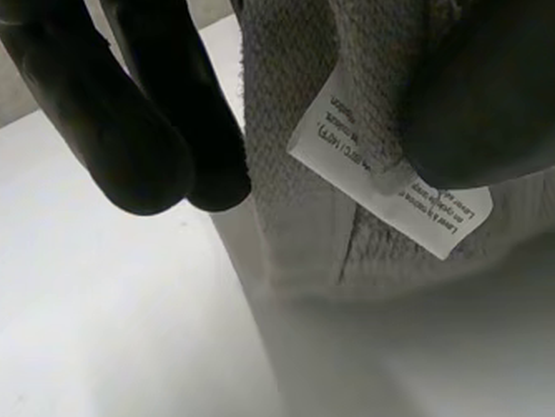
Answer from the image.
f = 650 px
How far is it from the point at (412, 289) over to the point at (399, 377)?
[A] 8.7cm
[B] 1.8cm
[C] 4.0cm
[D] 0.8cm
C
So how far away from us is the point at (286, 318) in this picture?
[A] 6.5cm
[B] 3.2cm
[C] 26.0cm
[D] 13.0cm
C
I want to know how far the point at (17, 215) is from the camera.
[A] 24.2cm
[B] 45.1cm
B
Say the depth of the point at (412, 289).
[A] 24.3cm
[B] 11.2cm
A
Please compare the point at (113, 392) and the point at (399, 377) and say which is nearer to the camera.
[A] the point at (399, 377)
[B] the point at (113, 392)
A
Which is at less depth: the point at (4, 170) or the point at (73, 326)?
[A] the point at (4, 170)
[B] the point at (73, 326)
B
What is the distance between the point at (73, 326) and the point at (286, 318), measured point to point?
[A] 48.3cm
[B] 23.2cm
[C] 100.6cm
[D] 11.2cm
D
